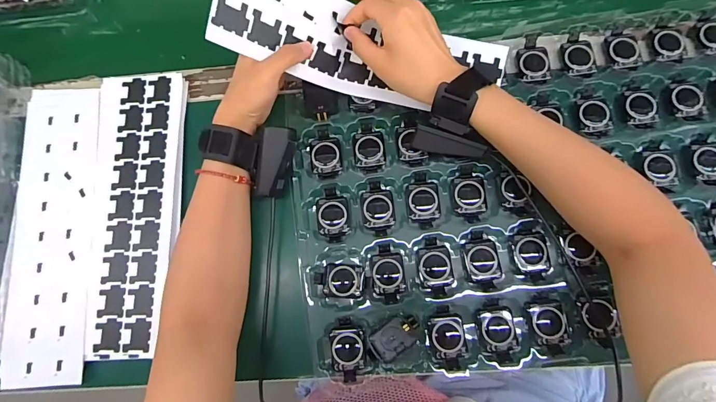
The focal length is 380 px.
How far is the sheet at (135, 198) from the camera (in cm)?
40.6
